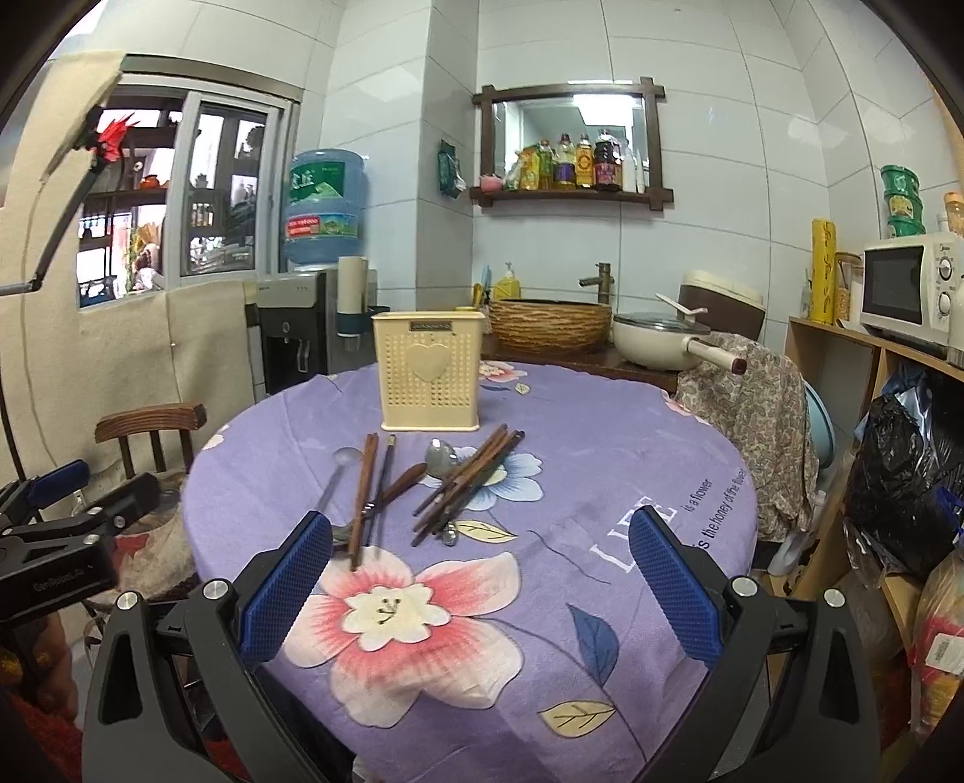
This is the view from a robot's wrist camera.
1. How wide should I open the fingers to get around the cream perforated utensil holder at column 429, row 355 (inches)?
approx. 5.1in
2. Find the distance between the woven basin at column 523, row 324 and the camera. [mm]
approx. 998mm
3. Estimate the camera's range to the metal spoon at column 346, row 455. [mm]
approx. 411mm
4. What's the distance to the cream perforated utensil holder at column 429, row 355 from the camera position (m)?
approx. 0.462m
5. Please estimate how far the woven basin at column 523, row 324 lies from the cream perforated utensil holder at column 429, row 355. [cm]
approx. 58.8cm
